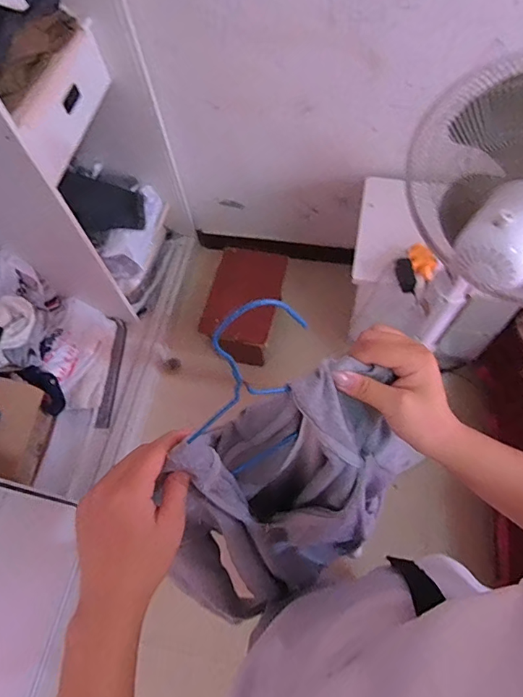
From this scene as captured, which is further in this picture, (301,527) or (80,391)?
(80,391)

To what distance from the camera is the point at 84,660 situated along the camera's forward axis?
0.32 m

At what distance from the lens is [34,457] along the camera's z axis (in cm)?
138.9

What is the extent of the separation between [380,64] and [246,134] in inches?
17.92

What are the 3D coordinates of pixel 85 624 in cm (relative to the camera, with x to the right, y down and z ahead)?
(-12.0, 18.8, 32.5)

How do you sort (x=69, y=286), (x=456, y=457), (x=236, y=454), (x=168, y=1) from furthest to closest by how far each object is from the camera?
(x=69, y=286)
(x=168, y=1)
(x=236, y=454)
(x=456, y=457)

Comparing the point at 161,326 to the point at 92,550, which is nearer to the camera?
the point at 92,550

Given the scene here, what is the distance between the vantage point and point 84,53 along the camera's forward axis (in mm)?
1100

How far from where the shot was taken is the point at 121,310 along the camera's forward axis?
1.60m

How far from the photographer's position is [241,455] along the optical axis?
45.7 cm

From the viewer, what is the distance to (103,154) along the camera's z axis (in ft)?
4.80

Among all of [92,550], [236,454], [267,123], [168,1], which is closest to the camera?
[92,550]

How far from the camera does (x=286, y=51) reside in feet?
3.71

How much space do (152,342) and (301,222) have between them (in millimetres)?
700

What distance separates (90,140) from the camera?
1.42 m

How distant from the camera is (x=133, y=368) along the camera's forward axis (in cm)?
162.4

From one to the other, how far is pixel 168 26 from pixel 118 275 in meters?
0.72

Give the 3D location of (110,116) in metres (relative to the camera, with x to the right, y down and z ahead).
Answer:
(-0.456, -0.702, 1.339)

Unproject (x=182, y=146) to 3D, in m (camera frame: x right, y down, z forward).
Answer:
(-0.257, -0.660, 1.454)

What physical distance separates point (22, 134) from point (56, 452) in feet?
3.05

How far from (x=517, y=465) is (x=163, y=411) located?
1.38 m

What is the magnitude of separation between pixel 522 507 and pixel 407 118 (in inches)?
45.12
